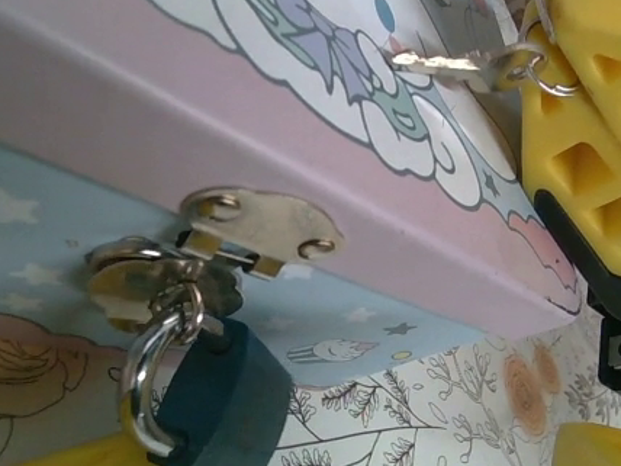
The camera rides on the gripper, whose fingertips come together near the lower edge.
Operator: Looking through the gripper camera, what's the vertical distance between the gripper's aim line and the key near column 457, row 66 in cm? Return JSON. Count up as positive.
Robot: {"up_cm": 5.6}
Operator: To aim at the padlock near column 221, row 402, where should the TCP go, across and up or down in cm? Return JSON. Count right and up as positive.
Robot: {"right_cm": -2.1, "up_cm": 1.6}
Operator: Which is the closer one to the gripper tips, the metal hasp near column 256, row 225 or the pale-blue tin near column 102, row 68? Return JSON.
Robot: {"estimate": "metal hasp"}
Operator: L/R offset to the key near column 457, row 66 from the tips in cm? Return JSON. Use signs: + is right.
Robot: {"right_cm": 1.7}
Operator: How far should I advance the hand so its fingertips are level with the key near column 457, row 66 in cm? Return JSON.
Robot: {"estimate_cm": 3.6}
